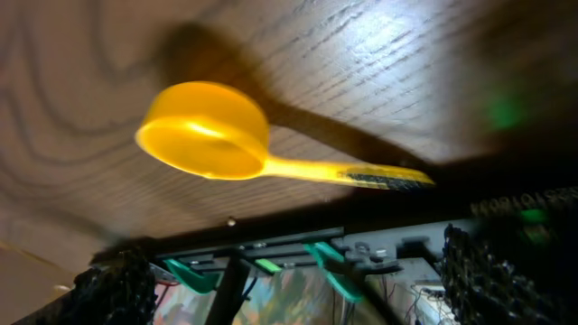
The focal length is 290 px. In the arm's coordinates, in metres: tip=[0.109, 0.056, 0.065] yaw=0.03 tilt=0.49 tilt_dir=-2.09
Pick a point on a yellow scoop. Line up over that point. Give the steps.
Yellow scoop: at (203, 131)
Going straight down, the gripper lands at: (332, 108)
Gap right in the picture ~ -0.051 m
Gap up in the picture ~ 0.008 m (as if seen from straight overhead; perspective puts the point's pixel below the landing spot)
Picture right, in the arm's axes = (cos(yaw), sin(yaw)) = (cos(0.03), sin(0.03)) = (1.000, 0.030)
Picture up, in the arm's axes = (-sin(yaw), cos(yaw)) = (-0.030, 1.000)
Move = gap right * picture right + gap up * picture up = -0.051 * (1.000, 0.030) + 0.008 * (-0.030, 1.000) = (-0.051, 0.006) m
Goal = tip + move = (0.109, 0.056) + (-0.051, 0.006) = (0.058, 0.062) m
Length of the move = sqrt((-0.051)**2 + 0.006**2) = 0.051 m
Already lined up (within 0.02 m)? 0.051 >= 0.02, so no
